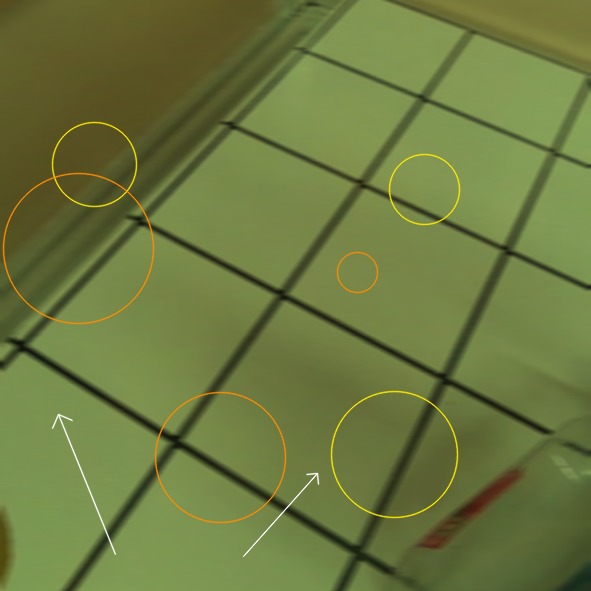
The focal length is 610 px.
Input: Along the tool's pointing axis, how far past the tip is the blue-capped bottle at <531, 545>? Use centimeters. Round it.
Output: 10 cm
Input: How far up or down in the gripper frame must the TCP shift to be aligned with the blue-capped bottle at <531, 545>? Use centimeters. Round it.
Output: down: 12 cm
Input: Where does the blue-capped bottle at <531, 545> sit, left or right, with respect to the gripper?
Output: right
